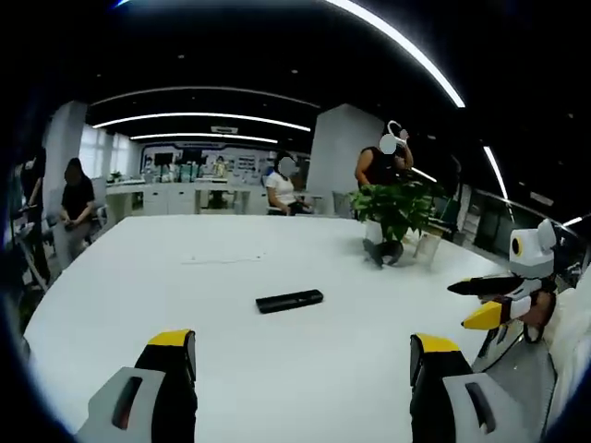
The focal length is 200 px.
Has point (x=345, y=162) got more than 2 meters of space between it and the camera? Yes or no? yes
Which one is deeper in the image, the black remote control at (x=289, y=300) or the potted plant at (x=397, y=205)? the potted plant
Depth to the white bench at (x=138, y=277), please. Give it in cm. 34.7 centimeters
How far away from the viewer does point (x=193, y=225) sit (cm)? 77.5 centimeters
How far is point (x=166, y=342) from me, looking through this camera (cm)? 7.1 centimeters
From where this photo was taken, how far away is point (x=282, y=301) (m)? 0.385 meters
